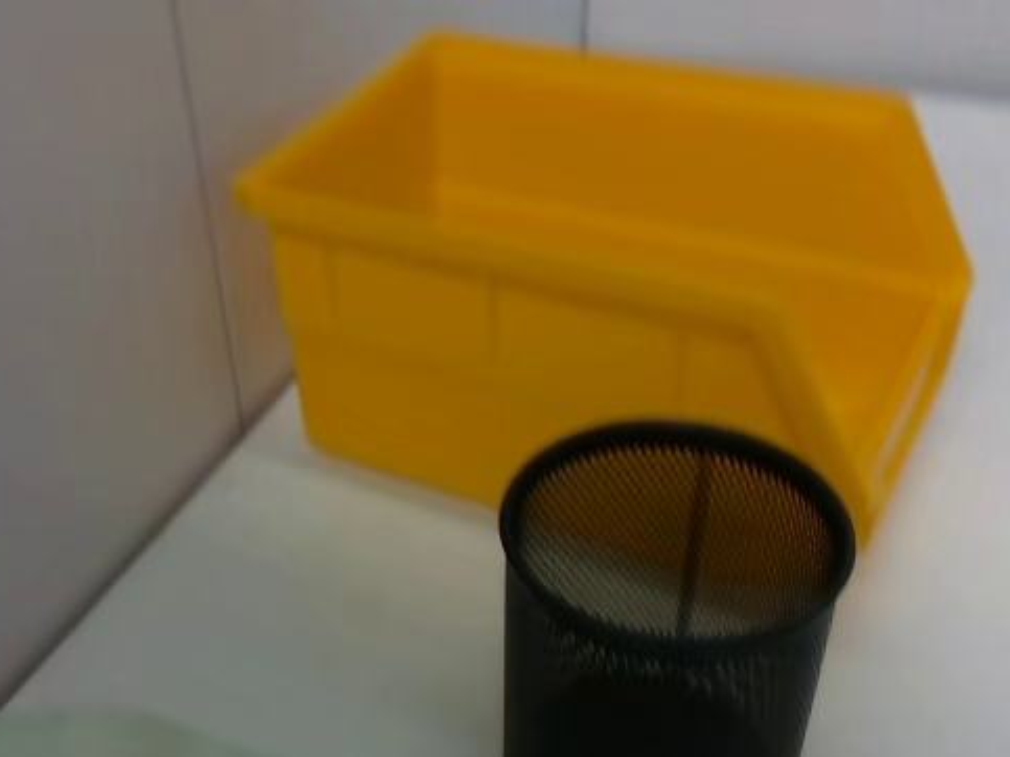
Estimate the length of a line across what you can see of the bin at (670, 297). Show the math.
Actual size ≈ 24.2 cm
Edges: (273, 241), (954, 336)
Size in the image = sqrt((954 - 273)^2 + (336 - 241)^2) = 688 px
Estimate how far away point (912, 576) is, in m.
0.436
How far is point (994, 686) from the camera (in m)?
0.399
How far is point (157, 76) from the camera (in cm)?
42.2
